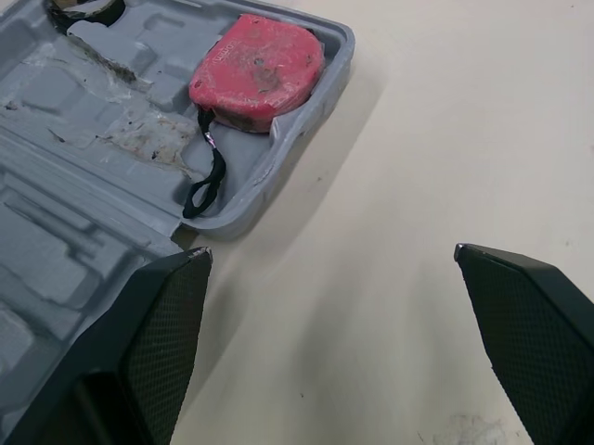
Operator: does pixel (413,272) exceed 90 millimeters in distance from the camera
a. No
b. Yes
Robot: b.
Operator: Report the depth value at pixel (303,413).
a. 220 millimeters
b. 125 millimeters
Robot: b.
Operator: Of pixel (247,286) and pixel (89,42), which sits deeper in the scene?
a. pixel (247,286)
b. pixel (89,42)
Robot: b.
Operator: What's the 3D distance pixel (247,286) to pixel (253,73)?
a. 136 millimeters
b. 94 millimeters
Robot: b.
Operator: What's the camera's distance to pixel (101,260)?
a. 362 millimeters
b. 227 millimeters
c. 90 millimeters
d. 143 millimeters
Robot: d.
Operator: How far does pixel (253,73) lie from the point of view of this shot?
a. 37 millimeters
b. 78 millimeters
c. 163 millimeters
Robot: c.
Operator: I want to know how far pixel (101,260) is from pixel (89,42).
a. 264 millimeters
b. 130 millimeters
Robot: b.
